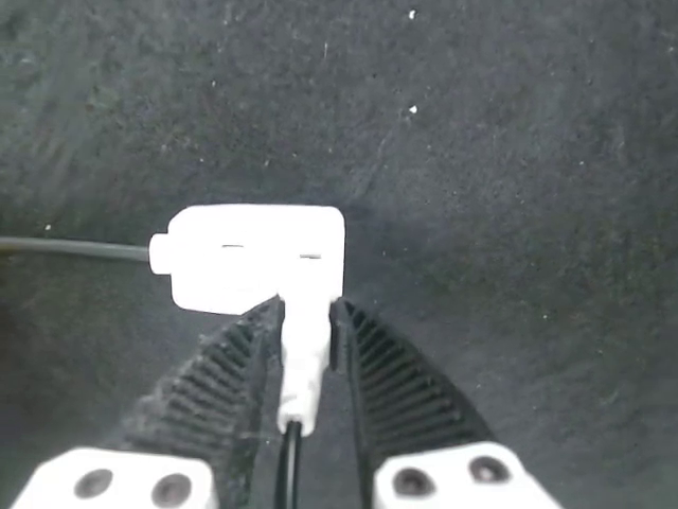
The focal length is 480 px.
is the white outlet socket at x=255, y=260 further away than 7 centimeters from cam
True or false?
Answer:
True
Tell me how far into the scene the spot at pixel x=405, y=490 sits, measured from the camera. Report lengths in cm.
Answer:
7.5 centimeters
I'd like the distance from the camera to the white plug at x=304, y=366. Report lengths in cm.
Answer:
11.4 centimeters
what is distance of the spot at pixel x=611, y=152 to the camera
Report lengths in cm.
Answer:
12.0 centimeters
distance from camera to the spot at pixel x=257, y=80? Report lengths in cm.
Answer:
11.6 centimeters
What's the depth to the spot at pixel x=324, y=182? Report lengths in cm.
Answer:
12.8 centimeters
